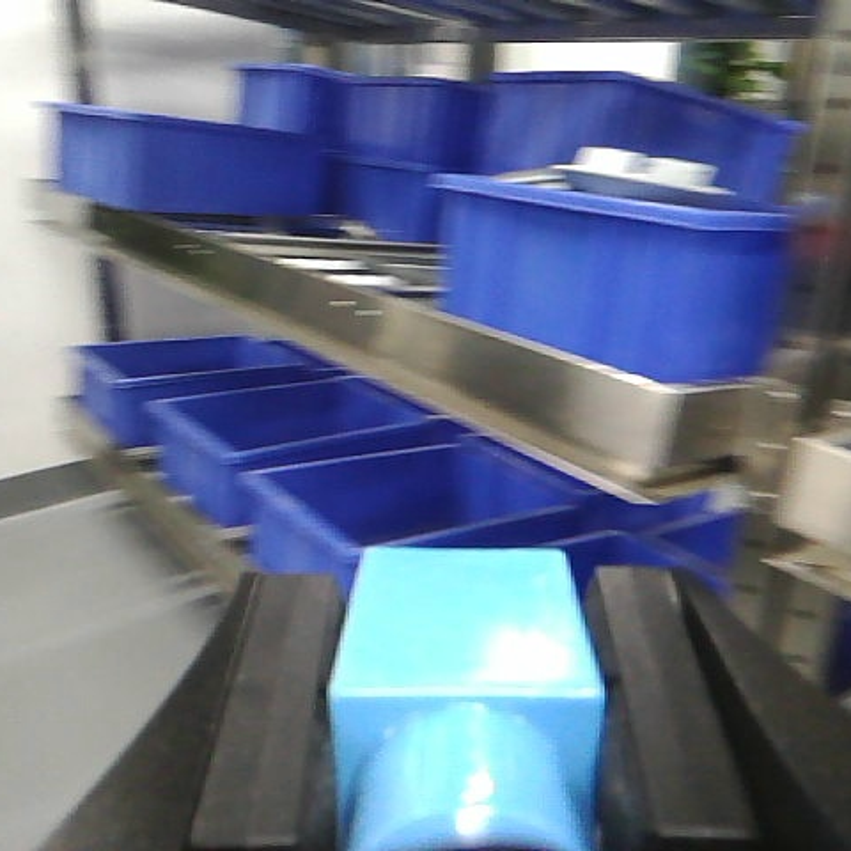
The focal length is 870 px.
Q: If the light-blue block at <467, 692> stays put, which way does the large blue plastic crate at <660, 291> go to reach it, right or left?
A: left
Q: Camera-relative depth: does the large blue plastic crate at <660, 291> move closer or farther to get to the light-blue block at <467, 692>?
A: closer
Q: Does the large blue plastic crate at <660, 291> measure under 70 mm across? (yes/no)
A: No.
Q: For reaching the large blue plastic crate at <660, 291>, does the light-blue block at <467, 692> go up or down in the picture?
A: up
